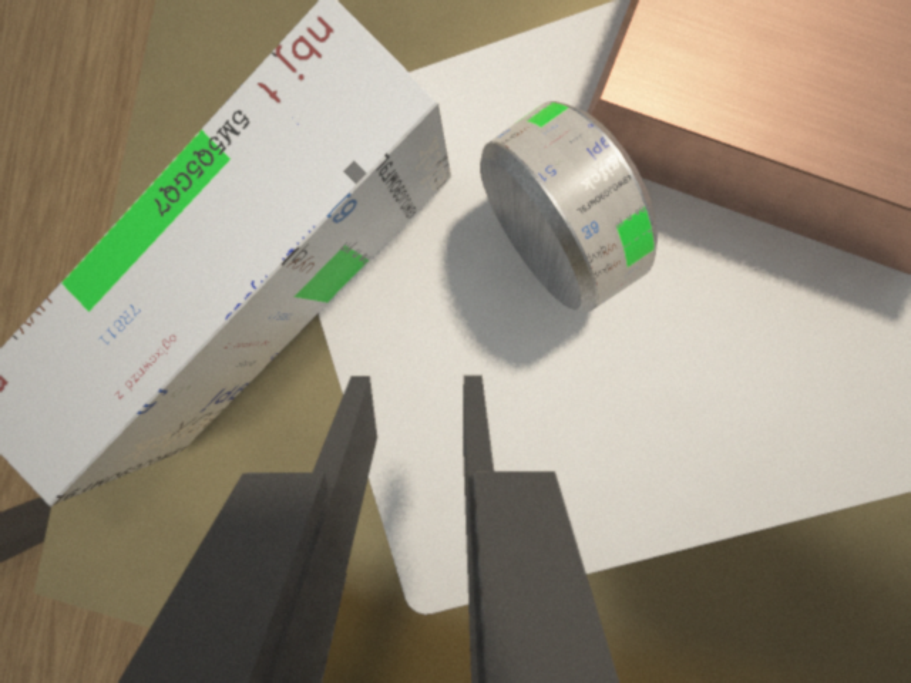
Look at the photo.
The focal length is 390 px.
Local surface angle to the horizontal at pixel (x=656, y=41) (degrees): 0 degrees
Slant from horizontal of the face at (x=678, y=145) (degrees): 90 degrees
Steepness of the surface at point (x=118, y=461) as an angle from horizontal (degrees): 90 degrees
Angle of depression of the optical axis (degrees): 86 degrees
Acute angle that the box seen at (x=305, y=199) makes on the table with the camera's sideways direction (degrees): 44 degrees
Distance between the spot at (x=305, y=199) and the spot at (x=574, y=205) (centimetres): 10 cm
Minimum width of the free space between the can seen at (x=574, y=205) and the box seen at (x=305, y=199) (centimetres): 2 cm
